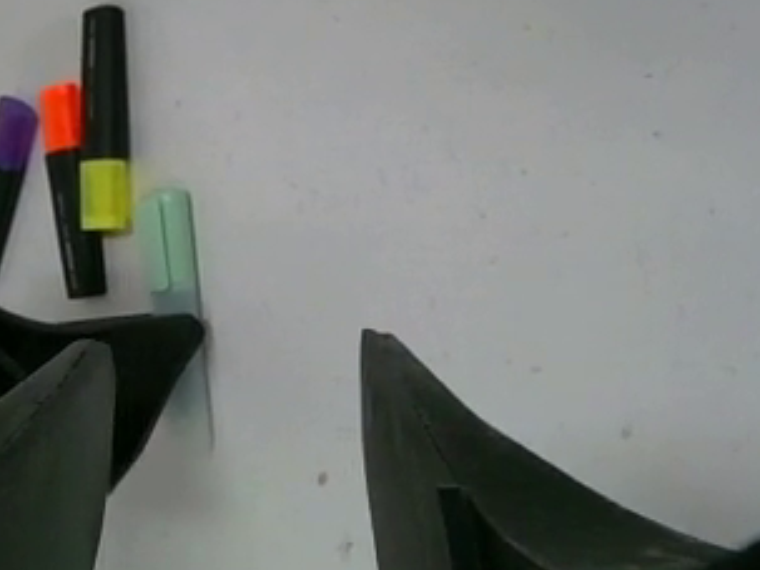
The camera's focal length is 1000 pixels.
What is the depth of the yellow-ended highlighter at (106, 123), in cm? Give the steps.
Physical span ≈ 10.4 cm
Opposite edges: (106, 6), (106, 232)
Span in pixels = 232 - 6 = 226 px
Depth = focal length * physical span / span in pixels = 1000 * 10.4 / 226 = 46.0 cm
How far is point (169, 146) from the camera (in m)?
0.445
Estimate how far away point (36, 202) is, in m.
0.522
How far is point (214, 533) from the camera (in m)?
0.433
